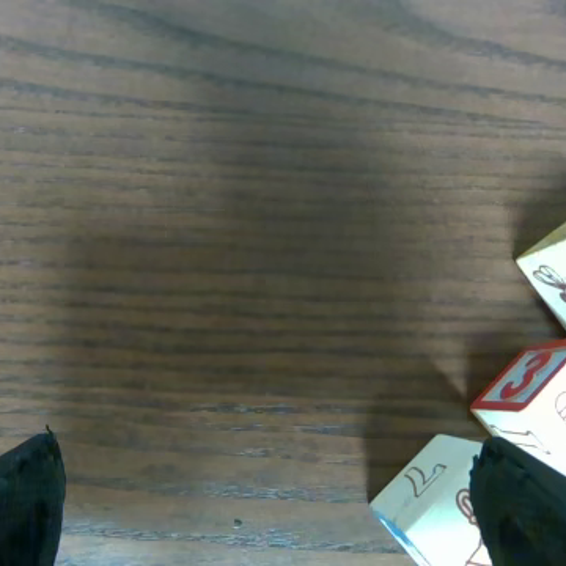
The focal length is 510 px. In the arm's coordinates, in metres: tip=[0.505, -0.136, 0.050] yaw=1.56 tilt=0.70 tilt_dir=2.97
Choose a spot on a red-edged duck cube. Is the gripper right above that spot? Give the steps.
Red-edged duck cube: pixel (565, 412)
Spot straight below the gripper: (239, 443)
Error right in the image ≈ 0.082 m
Error up in the image ≈ 0.009 m
Image right, in the arm's axes = (cos(yaw), sin(yaw)) = (cos(1.56), sin(1.56)) = (0.011, 1.000)
Image up, in the arm's axes = (-sin(yaw), cos(yaw)) = (-1.000, 0.011)
Move = error right · image right + error up · image up = 0.082 · (0.011, 1.000) + 0.009 · (-1.000, 0.011) = (-0.008, 0.082) m
New position = tip + move = (0.505, -0.136) + (-0.008, 0.082) = (0.497, -0.054) m
Distance to move = √((-0.008)² + 0.082²) = 0.082 m
Lined up (within 0.02 m)? 0.082 ≥ 0.02, so no
